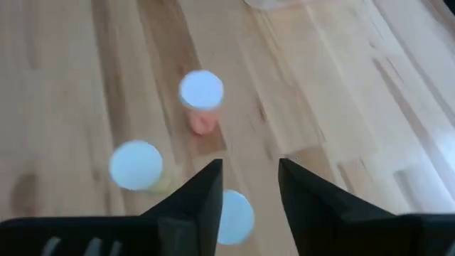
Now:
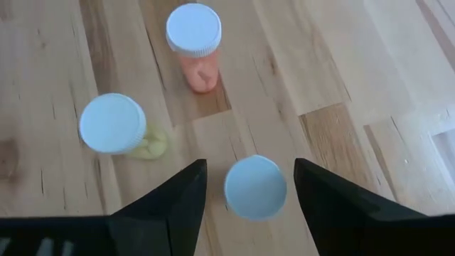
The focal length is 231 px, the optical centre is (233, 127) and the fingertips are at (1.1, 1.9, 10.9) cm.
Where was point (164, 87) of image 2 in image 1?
[170, 131]
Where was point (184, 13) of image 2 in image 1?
[196, 79]
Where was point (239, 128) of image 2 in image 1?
[232, 165]
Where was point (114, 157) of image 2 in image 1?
[123, 192]
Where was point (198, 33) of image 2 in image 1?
[206, 94]
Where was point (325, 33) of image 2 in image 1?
[304, 87]
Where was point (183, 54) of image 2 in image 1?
[193, 109]
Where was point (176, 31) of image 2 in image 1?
[189, 92]
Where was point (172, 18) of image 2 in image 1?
[185, 82]
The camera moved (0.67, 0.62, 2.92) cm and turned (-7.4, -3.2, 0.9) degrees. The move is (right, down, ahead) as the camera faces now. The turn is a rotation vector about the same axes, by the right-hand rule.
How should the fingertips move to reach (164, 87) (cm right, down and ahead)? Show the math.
In image 1: (170, 131)
Lens distortion: small
Corrected for the turn = (170, 131) rotated by (7.4, 3.2, -0.9) degrees = (183, 102)
Shift in x = 183 - 164 = 19 px
Pixels from centre = 183 - 233 = -50 px
Depth = (focal length × move right - pixels from centre × move ahead) / shift = (231 × 0.67 - (-50) × 2.92) / 19 = (154.77 - (-146)) / 19 = 300.77 / 19 = 15.8 cm
Right of the camera = (x - centre x) × depth / focal length = (164 - 233) × 15.8 / 231 = -4.7 cm
Down from the camera = (y - centre y) × depth / focal length = (87 - 127) × 15.8 / 231 = -2.7 cm
From the fingertips = (right, down, depth) - fingertips = (-4.7, -2.7, 15.8) - (1.1, 1.9, 10.9) = (-5.8, -4.6, 4.9) cm
Between the fingers? no
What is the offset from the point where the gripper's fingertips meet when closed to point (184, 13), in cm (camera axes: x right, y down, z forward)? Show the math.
In image 1: (196, 79)
Lens distortion: small
Corrected for the turn = (196, 79) rotated by (7.4, 3.2, -0.9) degrees = (207, 48)
Shift in y = 48 - 13 = 35 px
Pixels from centre = 48 - 127 = -79 px
Depth = (focal length × move down - pixels from centre × move ahead) / shift = (231 × 0.62 - (-79) × 2.92) / 35 = (143.22 - (-230.68)) / 35 = 373.9 / 35 = 10.7 cm
Right of the camera = (x - centre x) × depth / focal length = (184 - 233) × 10.7 / 231 = -2.3 cm
Down from the camera = (y - centre y) × depth / focal length = (13 - 127) × 10.7 / 231 = -5.3 cm
From the fingertips = (right, down, depth) - fingertips = (-2.3, -5.3, 10.7) - (1.1, 1.9, 10.9) = (-3.4, -7.2, -0.2) cm
Between the fingers? no
